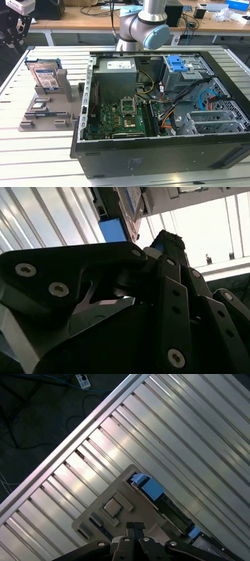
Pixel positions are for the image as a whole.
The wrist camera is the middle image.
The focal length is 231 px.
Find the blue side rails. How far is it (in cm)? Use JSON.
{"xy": [111, 228], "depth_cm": 21.1}
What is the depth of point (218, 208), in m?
0.36
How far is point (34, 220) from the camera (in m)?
0.39
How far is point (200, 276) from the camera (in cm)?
13.4
